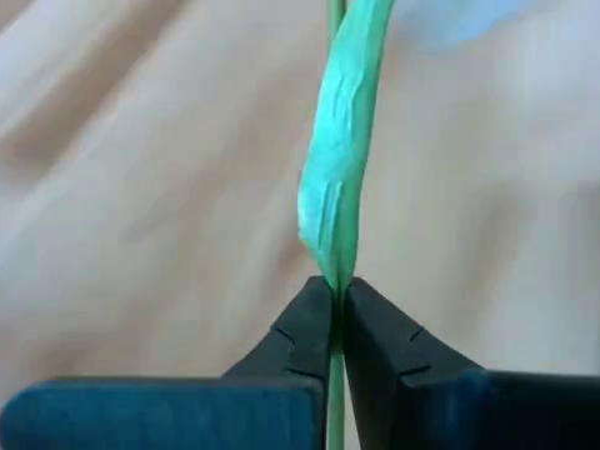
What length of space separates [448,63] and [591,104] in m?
0.15

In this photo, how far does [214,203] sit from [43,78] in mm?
83

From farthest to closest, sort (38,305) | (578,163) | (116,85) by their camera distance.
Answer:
(578,163)
(116,85)
(38,305)

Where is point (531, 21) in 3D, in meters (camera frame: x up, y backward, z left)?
(0.161, -0.319, -0.183)

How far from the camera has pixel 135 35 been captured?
180 millimetres

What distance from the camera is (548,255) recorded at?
0.26m

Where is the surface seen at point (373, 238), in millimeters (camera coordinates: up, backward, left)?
(-7, -206, -37)

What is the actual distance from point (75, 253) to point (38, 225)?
16 mm

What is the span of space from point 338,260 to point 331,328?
0.02 metres

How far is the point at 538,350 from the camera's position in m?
0.24

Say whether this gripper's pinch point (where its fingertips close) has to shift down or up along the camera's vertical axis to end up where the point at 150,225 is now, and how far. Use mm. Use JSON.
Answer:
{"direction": "up", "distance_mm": 20}

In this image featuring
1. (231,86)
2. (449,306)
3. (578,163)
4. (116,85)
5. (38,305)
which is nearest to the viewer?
(38,305)

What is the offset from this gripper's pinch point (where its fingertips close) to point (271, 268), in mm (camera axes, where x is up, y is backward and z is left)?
(1, -71, 23)

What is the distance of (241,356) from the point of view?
0.17 m

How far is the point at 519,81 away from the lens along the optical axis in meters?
0.29

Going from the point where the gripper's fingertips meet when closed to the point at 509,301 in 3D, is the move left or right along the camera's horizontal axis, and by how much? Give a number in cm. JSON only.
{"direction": "right", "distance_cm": 11.2}

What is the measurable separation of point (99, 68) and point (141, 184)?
0.174 ft

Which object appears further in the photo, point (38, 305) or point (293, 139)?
point (293, 139)

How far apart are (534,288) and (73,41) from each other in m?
0.28

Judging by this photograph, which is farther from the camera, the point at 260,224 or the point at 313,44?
the point at 313,44

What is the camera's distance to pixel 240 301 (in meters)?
0.17

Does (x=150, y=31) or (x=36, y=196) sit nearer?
(x=36, y=196)

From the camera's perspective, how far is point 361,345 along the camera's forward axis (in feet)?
0.26

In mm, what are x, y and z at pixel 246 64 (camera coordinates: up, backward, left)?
(79, -200, 26)

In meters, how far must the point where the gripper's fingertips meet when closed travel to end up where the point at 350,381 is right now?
0.03

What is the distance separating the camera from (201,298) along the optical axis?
16.5 centimetres

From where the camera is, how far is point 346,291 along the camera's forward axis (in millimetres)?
95
